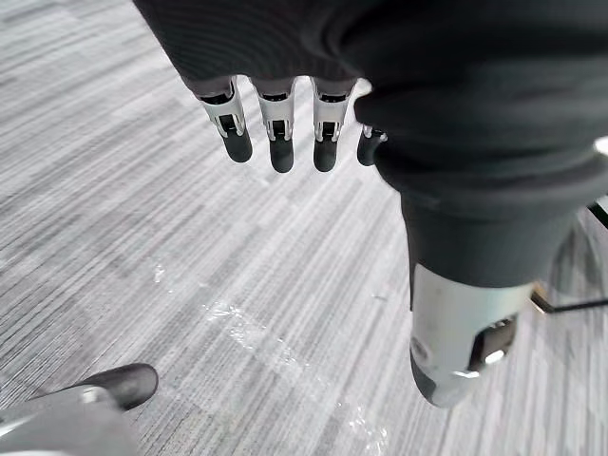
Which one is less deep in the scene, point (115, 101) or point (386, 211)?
Point (115, 101), I think.
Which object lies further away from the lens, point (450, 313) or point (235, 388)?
That's point (235, 388).
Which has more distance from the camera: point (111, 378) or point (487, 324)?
Point (111, 378).
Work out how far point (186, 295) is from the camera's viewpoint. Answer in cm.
The camera is 53.9 cm from point (186, 295).
